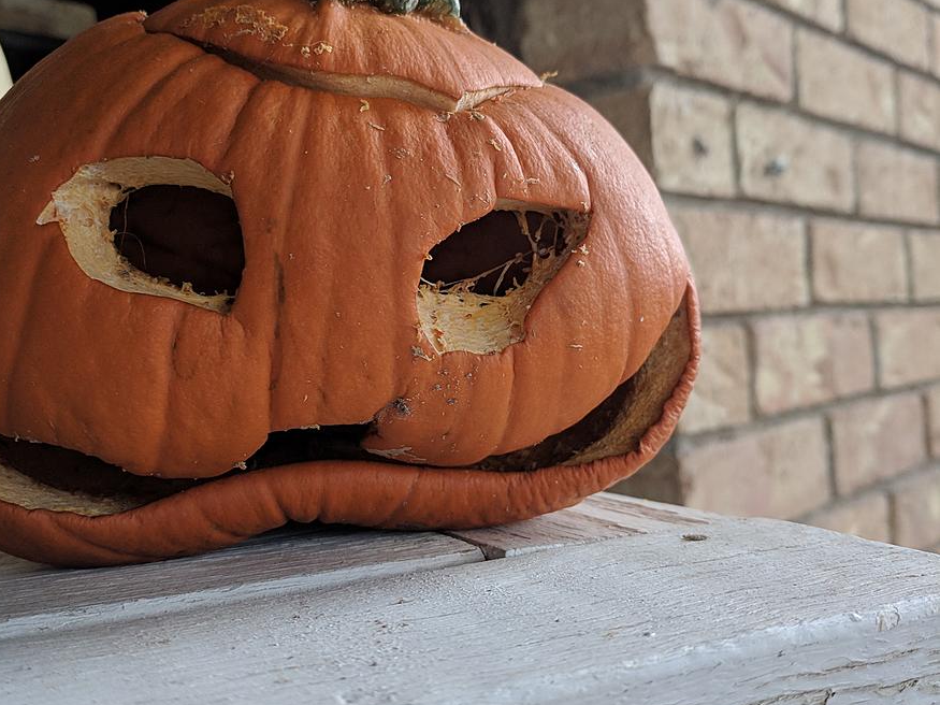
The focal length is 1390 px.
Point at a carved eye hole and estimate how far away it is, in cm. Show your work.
Location: (153, 229)
Edge pixels: (53, 192), (244, 263)
Apparent size = sqrt((244 - 53)^2 + (263 - 192)^2) = 204 px
True size: about 6.9 cm
Depth = focal length * true size / apparent size = 1390 * 6.9 / 204 = 47.0 cm
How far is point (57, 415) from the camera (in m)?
0.431
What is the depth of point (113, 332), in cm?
42.7
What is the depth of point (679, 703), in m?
0.345
